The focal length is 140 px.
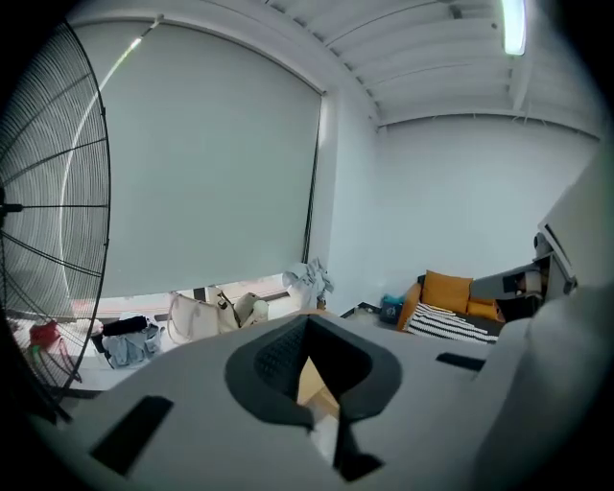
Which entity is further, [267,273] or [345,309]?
[345,309]

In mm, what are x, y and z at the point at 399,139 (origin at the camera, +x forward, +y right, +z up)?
(1513, 1285, 1439)

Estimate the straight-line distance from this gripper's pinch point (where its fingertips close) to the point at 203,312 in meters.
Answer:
0.756

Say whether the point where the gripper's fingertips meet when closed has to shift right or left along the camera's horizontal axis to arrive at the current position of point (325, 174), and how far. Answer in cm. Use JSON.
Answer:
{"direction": "right", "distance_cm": 17.1}

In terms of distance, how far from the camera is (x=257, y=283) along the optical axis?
123.8cm

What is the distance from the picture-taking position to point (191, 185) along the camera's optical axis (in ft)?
2.112

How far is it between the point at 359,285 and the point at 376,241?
626mm

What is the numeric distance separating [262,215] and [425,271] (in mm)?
1851

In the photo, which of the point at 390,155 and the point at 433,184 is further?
the point at 390,155

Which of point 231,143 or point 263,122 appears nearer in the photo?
point 231,143

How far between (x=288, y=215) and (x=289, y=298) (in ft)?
2.470

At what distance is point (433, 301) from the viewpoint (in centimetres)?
114.0

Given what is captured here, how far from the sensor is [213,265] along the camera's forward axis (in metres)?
0.810

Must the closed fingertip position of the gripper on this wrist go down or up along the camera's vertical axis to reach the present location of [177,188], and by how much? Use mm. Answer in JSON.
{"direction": "up", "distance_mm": 353}

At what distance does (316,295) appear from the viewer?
100.3 centimetres

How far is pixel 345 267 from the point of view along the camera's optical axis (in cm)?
142.0

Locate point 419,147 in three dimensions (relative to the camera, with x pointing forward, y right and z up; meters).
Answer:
(1.354, 1.461, 1.248)

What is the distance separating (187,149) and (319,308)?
142.2 centimetres

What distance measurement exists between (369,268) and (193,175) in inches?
81.06

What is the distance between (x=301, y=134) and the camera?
43.58 inches

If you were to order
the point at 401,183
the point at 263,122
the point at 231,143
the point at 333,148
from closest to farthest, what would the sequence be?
the point at 231,143
the point at 263,122
the point at 333,148
the point at 401,183

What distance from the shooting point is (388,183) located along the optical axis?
1680 mm

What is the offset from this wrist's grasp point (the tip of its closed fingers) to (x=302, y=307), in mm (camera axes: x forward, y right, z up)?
(918, -31, -420)

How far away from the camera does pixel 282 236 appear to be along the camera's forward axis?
117.2 cm

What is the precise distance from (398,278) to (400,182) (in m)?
1.226

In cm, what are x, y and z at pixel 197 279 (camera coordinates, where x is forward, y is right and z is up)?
(74.4, -65.8, -21.5)

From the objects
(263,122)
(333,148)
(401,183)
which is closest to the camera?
(263,122)
